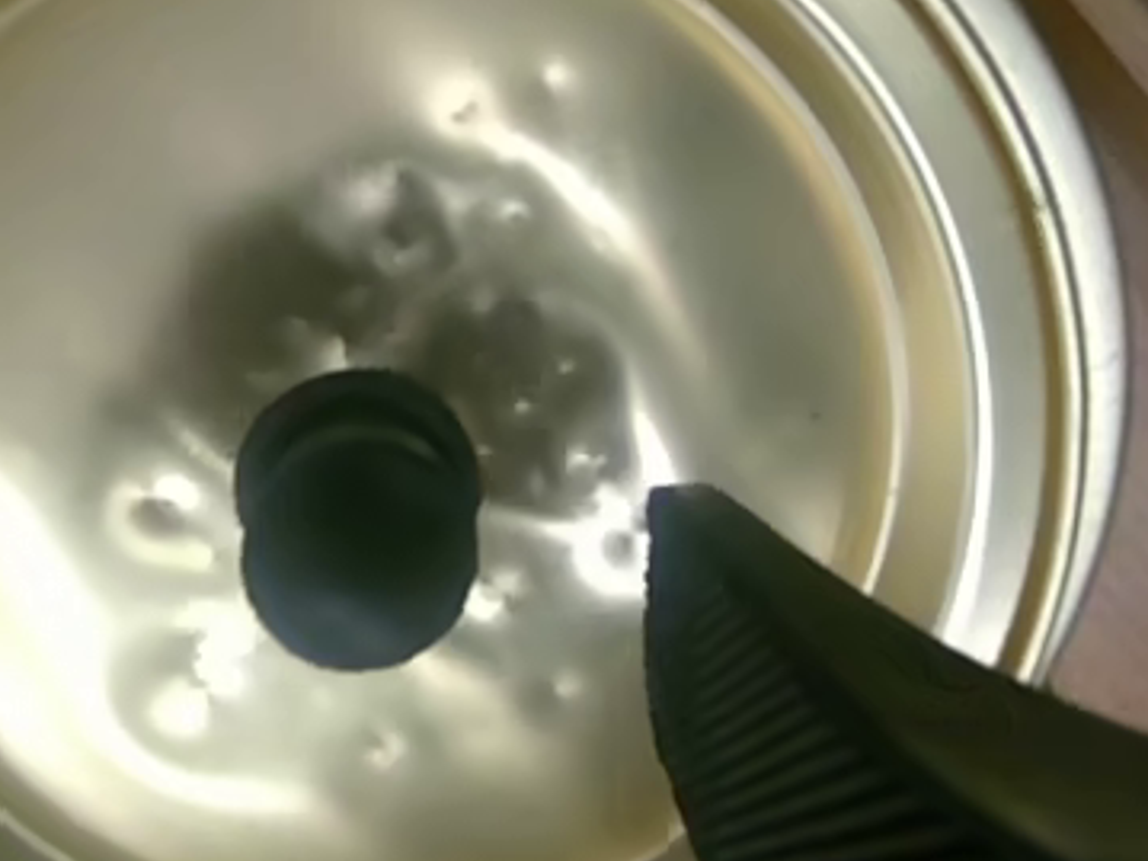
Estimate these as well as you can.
Operator: need width of the lid knob at <359, 491>
I need it in centimetres.
Robot: 2.3 centimetres
